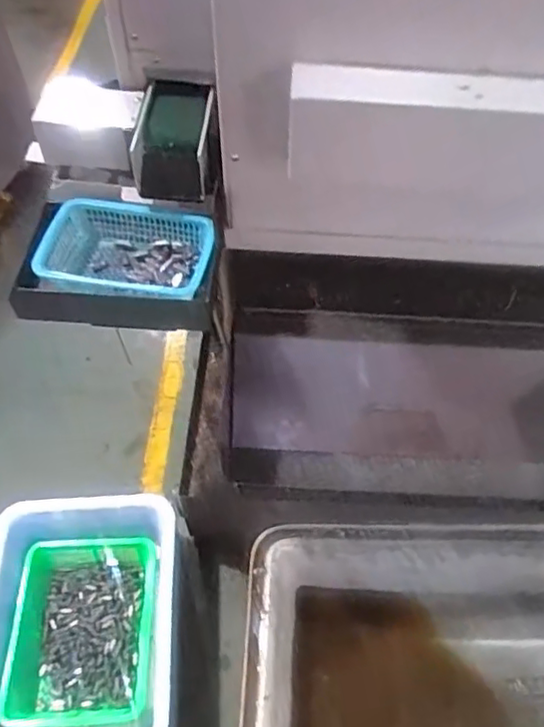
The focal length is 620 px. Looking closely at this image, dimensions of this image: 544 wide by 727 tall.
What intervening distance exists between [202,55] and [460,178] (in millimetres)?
386

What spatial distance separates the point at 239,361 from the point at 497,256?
440mm

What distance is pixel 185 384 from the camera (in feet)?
5.38

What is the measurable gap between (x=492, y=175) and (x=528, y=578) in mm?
881

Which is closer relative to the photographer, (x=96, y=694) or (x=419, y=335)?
(x=419, y=335)

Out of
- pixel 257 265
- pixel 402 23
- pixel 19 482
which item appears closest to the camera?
pixel 402 23

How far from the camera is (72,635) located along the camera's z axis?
1241 millimetres

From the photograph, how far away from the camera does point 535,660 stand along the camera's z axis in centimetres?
121.7

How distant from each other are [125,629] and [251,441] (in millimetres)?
516

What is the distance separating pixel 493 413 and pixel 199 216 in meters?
0.57

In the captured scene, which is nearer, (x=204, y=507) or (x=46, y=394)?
(x=204, y=507)

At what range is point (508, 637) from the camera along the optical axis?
1.25 m

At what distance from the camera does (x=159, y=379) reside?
163.3 centimetres

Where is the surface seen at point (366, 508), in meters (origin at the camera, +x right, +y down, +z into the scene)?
(0.189, 0.288, 1.202)

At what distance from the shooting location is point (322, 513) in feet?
4.00

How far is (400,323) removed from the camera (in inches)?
40.16

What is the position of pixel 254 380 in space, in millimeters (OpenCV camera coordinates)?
(-27, 29, 1041)

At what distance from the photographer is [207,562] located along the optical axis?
139.3 centimetres

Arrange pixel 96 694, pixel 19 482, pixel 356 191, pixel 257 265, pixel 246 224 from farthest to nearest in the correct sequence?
pixel 19 482, pixel 96 694, pixel 257 265, pixel 246 224, pixel 356 191

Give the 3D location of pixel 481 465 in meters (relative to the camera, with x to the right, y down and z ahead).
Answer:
(0.356, 0.173, 1.019)

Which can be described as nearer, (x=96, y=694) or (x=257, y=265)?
(x=257, y=265)

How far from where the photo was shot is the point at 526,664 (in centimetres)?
121.8

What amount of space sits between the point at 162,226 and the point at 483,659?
106.1 centimetres
